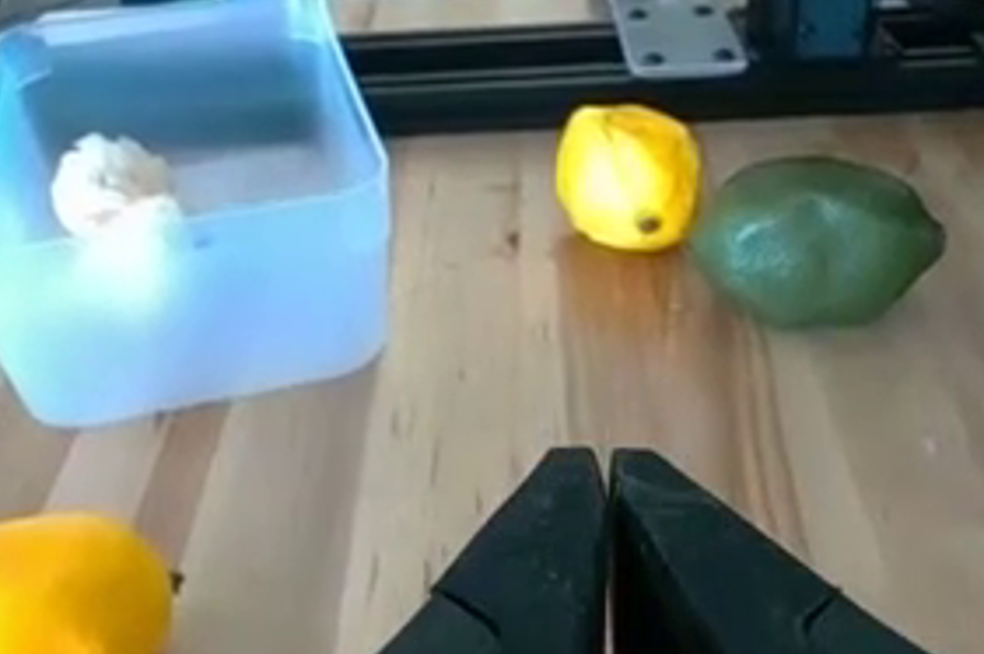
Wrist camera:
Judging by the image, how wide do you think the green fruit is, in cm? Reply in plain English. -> For the green fruit, the width is 6 cm.
